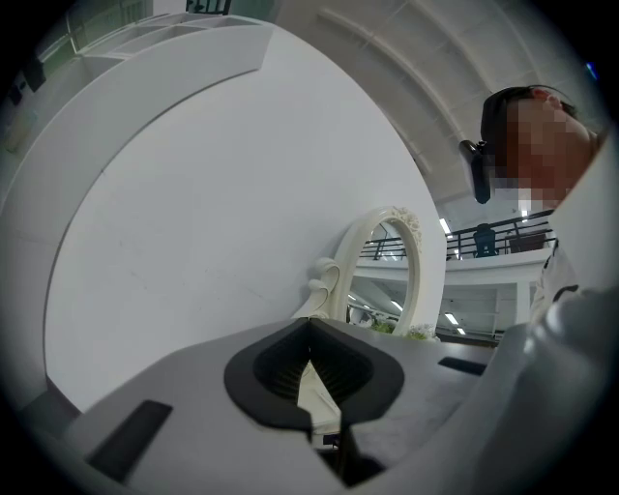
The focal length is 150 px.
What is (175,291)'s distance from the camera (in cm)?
26.6

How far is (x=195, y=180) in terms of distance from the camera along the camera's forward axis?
1.025ft

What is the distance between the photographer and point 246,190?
0.367 metres

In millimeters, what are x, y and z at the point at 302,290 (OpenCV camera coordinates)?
(-16, 120, 400)

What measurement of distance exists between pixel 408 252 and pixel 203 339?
0.838 meters

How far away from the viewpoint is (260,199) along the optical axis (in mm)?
381

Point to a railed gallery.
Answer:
[502, 232]

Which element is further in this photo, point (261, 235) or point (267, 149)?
point (267, 149)

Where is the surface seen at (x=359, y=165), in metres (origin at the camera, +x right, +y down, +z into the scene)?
(0.224, -0.360, 0.572)

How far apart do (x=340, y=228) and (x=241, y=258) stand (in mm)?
320

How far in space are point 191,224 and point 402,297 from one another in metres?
0.855

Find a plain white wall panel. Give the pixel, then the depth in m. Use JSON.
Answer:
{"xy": [192, 223], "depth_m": 0.303}

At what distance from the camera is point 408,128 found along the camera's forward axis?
2976 mm

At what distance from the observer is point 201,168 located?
0.320 m

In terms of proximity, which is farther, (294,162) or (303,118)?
(303,118)

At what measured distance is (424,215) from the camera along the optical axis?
81.8 centimetres

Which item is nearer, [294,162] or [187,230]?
[187,230]

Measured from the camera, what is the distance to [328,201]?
472mm

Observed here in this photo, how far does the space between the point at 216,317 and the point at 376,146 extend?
102.6 centimetres
